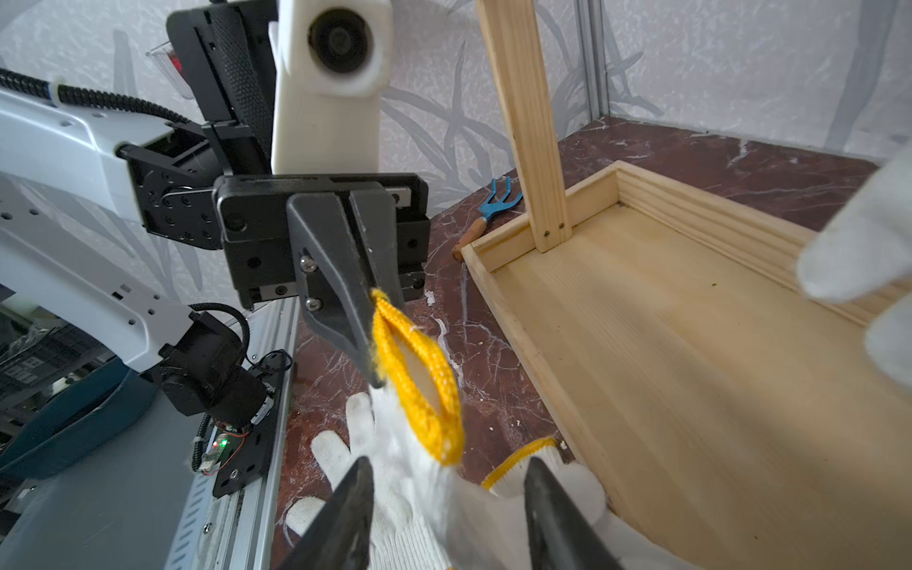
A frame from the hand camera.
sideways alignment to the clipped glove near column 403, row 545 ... 3.5 centimetres to the left.
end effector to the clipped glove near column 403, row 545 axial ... 8.0 centimetres.
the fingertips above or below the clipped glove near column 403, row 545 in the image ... Above.
